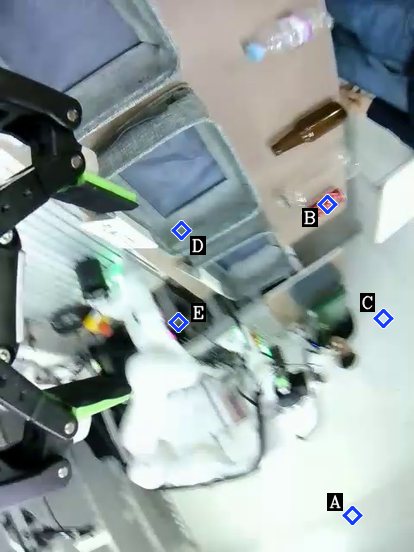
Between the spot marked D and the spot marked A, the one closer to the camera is the spot marked D.
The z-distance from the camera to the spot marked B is 85 cm.
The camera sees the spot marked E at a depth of 225 cm.
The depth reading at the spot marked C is 289 cm.
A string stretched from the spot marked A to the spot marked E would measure 266 cm.
